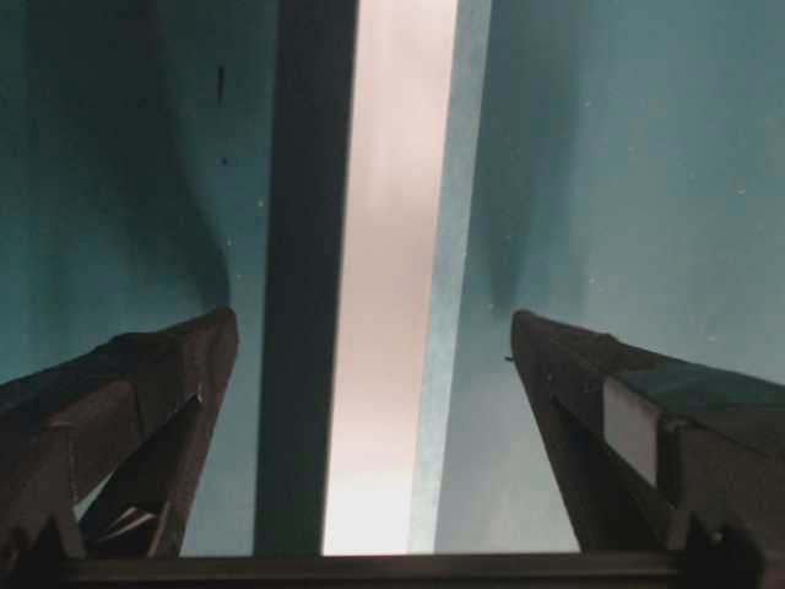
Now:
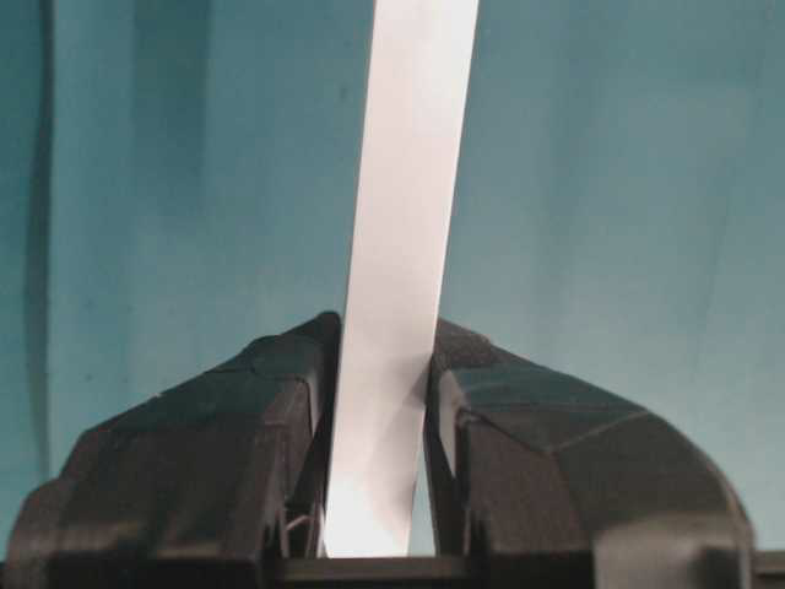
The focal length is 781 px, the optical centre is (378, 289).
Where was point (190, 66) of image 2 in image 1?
out of view
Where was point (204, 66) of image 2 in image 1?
out of view
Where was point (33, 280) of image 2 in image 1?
out of view
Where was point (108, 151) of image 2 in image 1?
out of view
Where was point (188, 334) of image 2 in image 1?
out of view
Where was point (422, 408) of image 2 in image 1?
moved
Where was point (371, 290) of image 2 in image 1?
moved
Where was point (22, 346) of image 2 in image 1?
out of view
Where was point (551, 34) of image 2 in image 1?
out of view
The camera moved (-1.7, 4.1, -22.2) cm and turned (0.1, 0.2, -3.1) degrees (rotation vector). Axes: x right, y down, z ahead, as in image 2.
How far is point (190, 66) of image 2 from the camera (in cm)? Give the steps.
In image 1: out of view, so can't triangulate
Depth ≈ 37.3 cm
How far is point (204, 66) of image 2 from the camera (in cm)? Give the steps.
In image 1: out of view, so can't triangulate
Depth ≈ 37.4 cm
